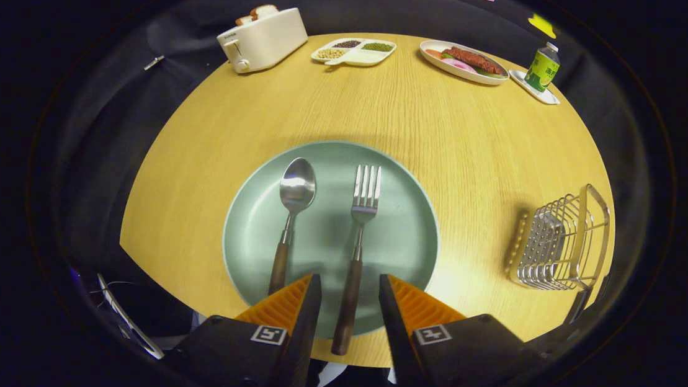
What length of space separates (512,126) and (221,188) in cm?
44.6

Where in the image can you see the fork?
(358,241)

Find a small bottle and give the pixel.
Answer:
(542, 67)

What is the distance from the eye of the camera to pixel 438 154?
22.0cm

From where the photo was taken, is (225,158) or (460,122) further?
(225,158)

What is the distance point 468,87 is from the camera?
261mm

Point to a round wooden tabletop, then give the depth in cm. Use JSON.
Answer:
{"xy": [460, 148], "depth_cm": 21.8}

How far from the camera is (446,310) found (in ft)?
0.273

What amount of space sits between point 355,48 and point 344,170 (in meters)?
0.362

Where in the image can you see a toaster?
[265,39]

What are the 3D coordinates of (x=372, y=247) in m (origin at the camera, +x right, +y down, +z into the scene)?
(0.027, 0.058, 0.184)

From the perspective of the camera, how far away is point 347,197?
20.8 cm

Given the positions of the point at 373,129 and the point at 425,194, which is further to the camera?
the point at 373,129

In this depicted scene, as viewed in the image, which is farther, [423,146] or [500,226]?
[423,146]

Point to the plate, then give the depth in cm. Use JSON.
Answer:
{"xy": [407, 241], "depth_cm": 17.8}

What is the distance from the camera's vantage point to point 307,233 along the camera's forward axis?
199mm

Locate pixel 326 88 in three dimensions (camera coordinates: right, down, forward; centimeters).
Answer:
(-3.2, -20.3, 30.1)

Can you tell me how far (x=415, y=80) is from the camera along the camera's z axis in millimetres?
283

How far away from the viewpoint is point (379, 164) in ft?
0.667

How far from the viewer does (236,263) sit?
17.4cm

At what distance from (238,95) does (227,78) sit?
0.170 metres

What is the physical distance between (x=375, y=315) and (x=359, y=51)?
0.504 metres
